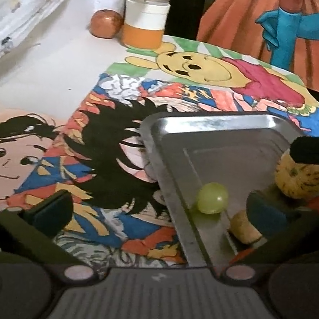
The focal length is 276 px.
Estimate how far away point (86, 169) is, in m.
0.228
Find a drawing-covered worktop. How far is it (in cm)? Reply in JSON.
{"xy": [45, 84], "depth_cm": 33.9}
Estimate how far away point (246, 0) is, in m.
0.697
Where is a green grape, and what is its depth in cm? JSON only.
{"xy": [212, 198], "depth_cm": 20.5}
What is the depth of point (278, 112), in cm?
35.9
